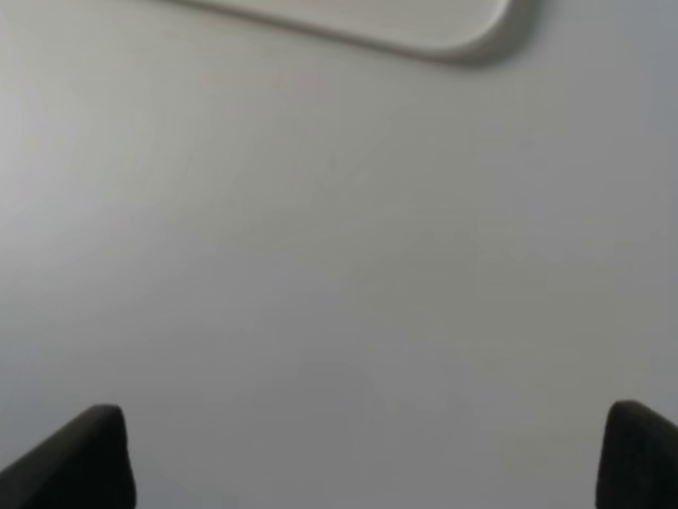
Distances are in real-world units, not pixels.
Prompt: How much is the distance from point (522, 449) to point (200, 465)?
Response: 15.1 cm.

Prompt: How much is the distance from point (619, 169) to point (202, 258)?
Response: 21.6 cm.

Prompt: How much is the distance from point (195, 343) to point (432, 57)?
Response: 19.8 cm.

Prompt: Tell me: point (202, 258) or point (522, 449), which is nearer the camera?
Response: Point (522, 449).

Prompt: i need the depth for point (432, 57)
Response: 35.7 cm.

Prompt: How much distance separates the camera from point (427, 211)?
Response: 33.5 cm.

